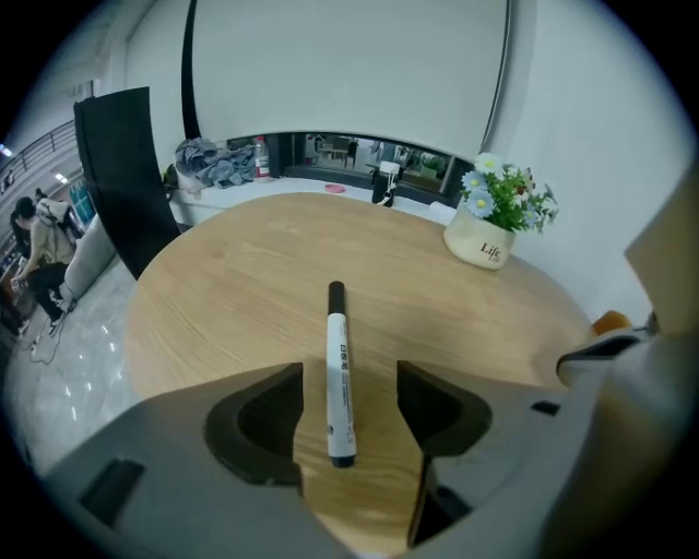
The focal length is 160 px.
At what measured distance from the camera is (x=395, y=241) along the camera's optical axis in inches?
10.47

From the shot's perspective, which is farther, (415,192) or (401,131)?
(415,192)

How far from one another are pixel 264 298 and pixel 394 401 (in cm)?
14.6

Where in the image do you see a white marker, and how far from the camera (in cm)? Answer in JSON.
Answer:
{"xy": [338, 377], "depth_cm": 9.9}

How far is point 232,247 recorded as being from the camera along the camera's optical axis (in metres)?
0.205

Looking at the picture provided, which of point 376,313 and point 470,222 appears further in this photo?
point 470,222

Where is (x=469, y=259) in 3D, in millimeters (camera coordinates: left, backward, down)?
(-198, -246, -36)

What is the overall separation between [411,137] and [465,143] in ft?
0.606

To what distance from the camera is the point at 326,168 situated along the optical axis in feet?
2.555

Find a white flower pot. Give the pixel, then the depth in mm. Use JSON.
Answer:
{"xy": [481, 242], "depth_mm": 224}

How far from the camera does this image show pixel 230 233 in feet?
0.755

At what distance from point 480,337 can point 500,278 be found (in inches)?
6.60

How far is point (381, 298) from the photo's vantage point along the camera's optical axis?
0.565 ft

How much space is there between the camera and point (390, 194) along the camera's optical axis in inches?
21.18

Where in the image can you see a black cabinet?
[123,165]

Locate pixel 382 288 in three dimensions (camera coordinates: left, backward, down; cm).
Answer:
(-3.4, -18.3, 0.9)

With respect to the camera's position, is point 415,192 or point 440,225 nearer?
point 440,225

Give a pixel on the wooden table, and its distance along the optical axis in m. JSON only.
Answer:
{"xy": [228, 289], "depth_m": 0.153}

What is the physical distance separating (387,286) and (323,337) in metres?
0.093

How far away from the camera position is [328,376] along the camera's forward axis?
0.102m

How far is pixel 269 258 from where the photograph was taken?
197 mm
